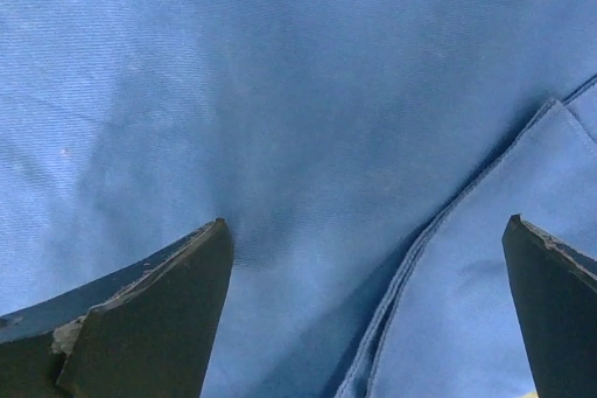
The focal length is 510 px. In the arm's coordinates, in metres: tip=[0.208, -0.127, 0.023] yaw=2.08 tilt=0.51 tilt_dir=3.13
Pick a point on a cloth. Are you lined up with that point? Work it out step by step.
Cloth: pixel (276, 61)
Spot straight below the gripper: (353, 205)
Error right in the image ≈ -0.021 m
Error up in the image ≈ 0.048 m
Image right, in the arm's axes = (cos(yaw), sin(yaw)) = (cos(2.08), sin(2.08)) = (-0.487, 0.873)
Image up, in the arm's axes = (-sin(yaw), cos(yaw)) = (-0.873, -0.487)
Move = error right × image right + error up × image up = -0.021 × (-0.487, 0.873) + 0.048 × (-0.873, -0.487) = (-0.032, -0.042) m
Target = tip + move = (0.208, -0.127) + (-0.032, -0.042) = (0.176, -0.169) m
Length of the move = √((-0.032)² + (-0.042)²) = 0.053 m
Lined up (within 0.02 m)? 0.053 ≥ 0.02, so no
